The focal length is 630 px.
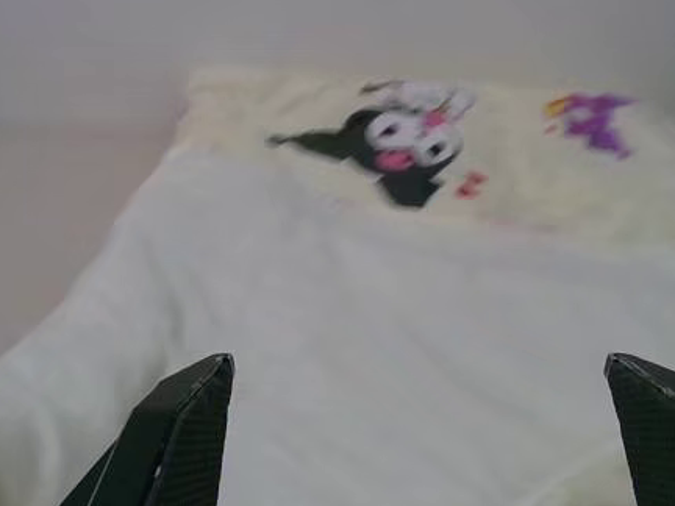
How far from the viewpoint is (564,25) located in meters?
0.809

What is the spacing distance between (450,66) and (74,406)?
648 millimetres

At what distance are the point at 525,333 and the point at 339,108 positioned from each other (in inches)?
17.00

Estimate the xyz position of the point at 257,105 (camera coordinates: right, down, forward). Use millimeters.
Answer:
(-101, -184, 809)

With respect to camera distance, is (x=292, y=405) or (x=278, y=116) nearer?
(x=292, y=405)

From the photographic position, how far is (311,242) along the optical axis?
55.9cm

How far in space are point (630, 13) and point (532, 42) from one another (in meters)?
0.130

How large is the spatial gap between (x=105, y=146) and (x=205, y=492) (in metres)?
0.840

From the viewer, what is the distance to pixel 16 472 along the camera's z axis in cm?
31.1

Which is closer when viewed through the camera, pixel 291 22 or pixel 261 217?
pixel 261 217

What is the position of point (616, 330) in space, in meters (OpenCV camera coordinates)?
(0.211, 0.058, 0.466)

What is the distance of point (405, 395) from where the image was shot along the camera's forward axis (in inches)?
16.76

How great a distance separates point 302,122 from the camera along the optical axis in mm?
787

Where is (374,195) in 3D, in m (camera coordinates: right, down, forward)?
(0.039, -0.060, 0.670)

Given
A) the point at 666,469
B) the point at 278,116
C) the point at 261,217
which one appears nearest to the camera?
the point at 666,469

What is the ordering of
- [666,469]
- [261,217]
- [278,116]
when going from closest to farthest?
[666,469] → [261,217] → [278,116]

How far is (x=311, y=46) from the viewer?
837mm

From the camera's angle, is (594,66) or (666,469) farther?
(594,66)

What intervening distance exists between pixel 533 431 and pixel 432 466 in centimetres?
7.5

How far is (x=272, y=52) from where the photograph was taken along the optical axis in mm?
848

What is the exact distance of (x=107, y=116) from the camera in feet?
2.959

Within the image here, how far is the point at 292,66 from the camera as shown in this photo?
850mm

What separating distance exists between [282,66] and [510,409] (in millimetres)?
591
